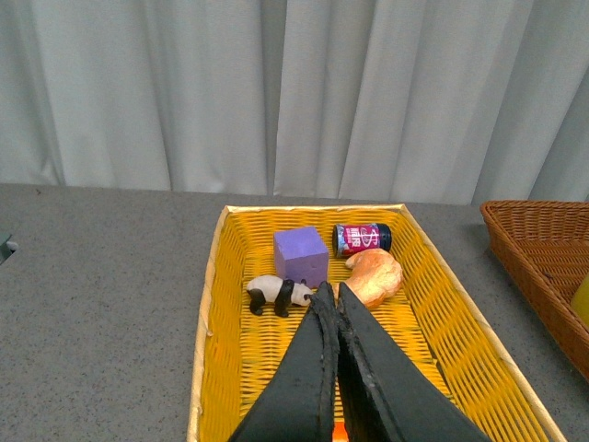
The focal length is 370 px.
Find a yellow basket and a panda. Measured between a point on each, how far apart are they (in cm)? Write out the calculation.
Yellow basket: pixel (433, 318), depth ≈ 42.9 cm
Panda: pixel (269, 287), depth ≈ 43.0 cm
Offset across the image ≈ 19.5 cm
Depth offset = 43.0 - 42.9 = 0.1 cm
Total distance = √(offset across the image² + depth offset²) = √(19.5² + 0.1²) = 19.5 cm
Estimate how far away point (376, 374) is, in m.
0.067
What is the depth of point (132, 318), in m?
0.438
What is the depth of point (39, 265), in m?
0.508
